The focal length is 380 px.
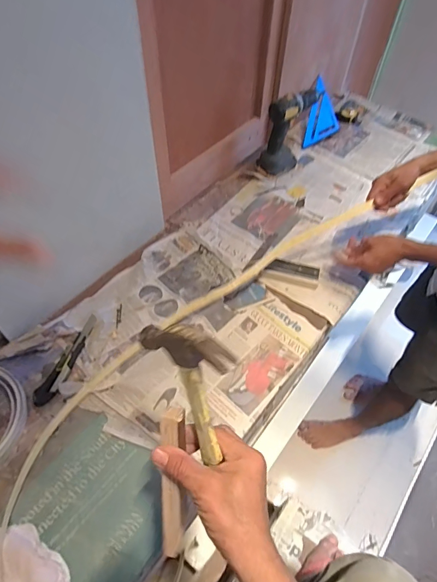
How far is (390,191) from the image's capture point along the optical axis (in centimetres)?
82.1

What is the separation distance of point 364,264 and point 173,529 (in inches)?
24.45

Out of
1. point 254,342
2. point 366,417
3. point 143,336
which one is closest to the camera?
point 143,336

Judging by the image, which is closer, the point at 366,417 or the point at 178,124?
the point at 178,124

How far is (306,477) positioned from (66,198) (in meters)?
1.217

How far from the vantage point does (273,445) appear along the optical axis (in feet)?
4.157

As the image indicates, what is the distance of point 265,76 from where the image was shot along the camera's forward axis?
1.014 m

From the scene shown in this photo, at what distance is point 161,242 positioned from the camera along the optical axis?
94.4 centimetres

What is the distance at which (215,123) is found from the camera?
97.5 cm

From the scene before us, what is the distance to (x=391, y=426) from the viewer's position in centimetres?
145.7

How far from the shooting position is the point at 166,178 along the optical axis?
908 millimetres

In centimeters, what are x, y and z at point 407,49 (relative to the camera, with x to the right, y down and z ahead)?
(77.9, -99.6, 156.5)

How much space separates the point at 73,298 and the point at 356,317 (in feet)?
3.837

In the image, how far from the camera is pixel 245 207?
3.409ft

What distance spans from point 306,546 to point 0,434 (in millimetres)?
695

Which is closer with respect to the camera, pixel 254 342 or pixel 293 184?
pixel 254 342

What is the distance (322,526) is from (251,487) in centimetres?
67.0

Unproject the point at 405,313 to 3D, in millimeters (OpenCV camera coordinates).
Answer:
(590, 73, 1202)

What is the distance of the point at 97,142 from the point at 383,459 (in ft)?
4.541

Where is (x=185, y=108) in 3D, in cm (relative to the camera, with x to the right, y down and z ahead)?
(-7.3, -41.0, 85.8)

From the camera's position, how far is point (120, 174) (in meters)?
0.779

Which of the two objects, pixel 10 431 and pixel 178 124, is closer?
pixel 10 431

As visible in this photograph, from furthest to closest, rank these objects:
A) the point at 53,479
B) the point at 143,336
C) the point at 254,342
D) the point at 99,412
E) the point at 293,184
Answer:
the point at 293,184, the point at 254,342, the point at 99,412, the point at 53,479, the point at 143,336
